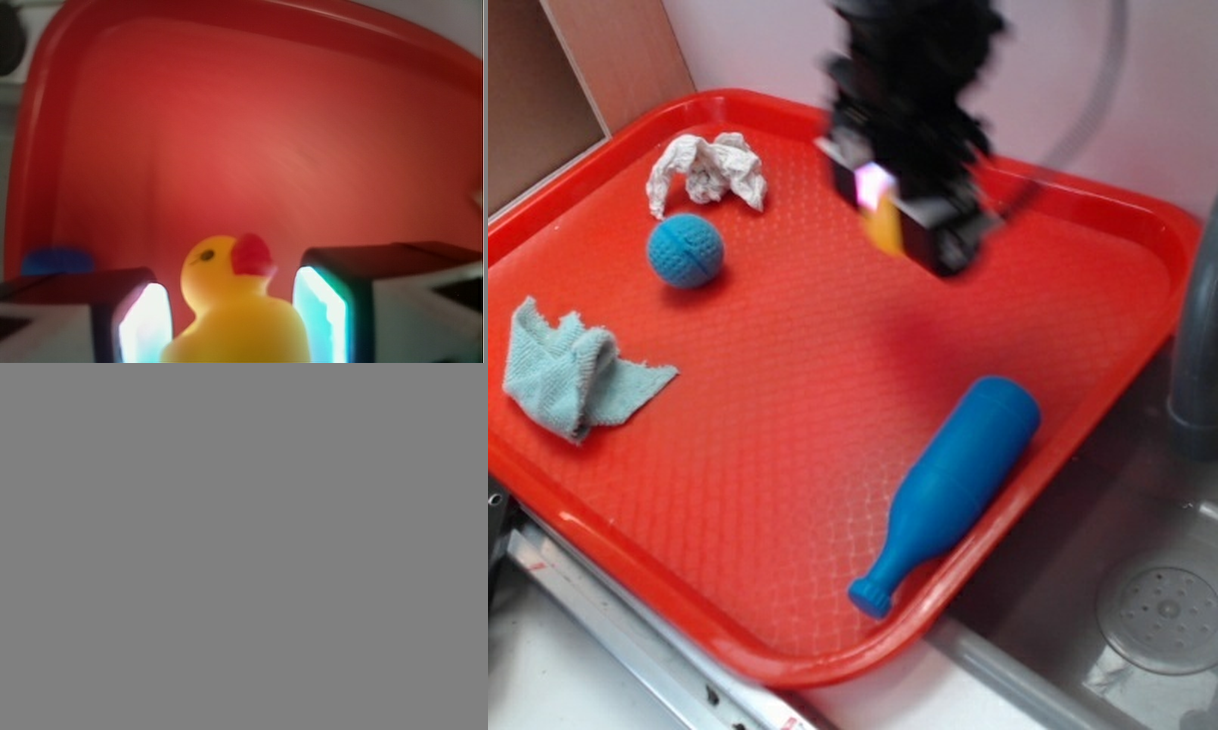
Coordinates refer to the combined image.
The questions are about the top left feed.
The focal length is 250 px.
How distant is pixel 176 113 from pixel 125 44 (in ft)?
0.153

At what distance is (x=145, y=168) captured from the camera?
0.447ft

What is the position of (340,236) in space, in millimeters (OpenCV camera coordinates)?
(65, 31, 146)

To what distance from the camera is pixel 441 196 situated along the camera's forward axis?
0.487 feet

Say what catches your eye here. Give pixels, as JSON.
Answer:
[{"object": "yellow duck", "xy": [235, 306]}]

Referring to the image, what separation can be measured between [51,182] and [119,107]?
56mm

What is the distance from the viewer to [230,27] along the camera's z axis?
0.131m

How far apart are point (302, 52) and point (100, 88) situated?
11.2 cm

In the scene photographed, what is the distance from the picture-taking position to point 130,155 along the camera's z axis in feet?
0.443

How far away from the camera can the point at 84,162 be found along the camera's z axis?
0.439 feet

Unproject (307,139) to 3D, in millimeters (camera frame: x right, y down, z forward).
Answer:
(44, -26, 140)

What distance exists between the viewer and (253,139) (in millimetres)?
139

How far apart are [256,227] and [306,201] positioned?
32 millimetres

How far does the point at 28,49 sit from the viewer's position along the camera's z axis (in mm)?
135

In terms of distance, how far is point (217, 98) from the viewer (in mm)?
135
